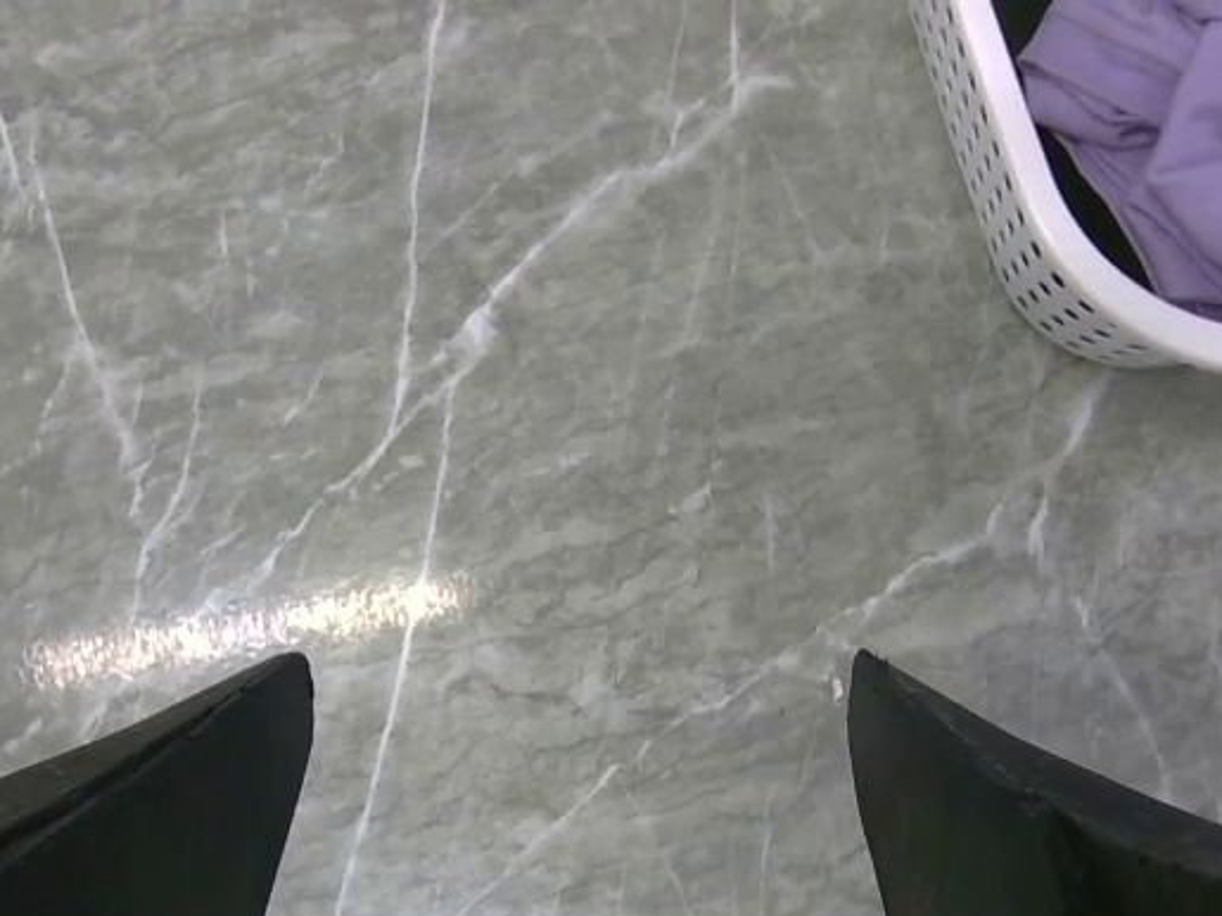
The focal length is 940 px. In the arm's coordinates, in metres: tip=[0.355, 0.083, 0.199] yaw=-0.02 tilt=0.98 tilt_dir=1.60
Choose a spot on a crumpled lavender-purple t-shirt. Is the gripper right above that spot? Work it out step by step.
Crumpled lavender-purple t-shirt: pixel (1218, 143)
Spot straight below the gripper: (638, 668)
Gap right in the picture: about 0.178 m
Gap up in the picture: about 0.159 m
Picture right, in the arm's axes = (cos(yaw), sin(yaw)) = (cos(-0.02), sin(-0.02)) = (1.000, -0.020)
Picture up, in the arm's axes = (-sin(yaw), cos(yaw)) = (0.020, 1.000)
Move = gap right * picture right + gap up * picture up = 0.178 * (1.000, -0.020) + 0.159 * (0.020, 1.000) = (0.181, 0.155) m
Target = tip + move = (0.355, 0.083) + (0.181, 0.155) = (0.536, 0.238) m
Length of the move = sqrt(0.181^2 + 0.155^2) = 0.238 m
Lined up (within 0.02 m)? 0.238 >= 0.02, so no
